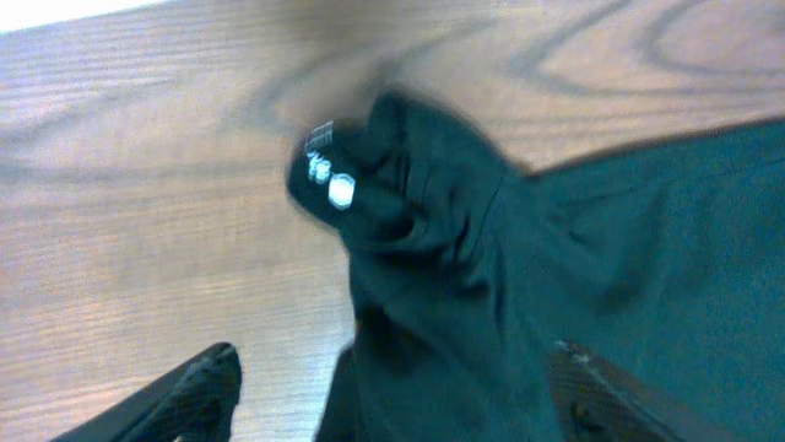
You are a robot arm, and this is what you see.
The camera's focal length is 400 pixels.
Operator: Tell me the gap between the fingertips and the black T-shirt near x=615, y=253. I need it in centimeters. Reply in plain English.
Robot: From the end effector fingertips to the black T-shirt it is 24.9 cm.
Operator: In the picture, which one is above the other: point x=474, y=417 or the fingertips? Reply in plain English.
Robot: In the picture, the fingertips are above point x=474, y=417.
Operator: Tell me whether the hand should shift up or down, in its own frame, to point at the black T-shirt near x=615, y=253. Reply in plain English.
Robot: In the end effector's frame, pointing straight at the black T-shirt near x=615, y=253 requires the gripper to move down.
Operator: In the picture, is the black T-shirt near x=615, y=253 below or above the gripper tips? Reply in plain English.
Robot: In the picture, the black T-shirt near x=615, y=253 is above the gripper tips.
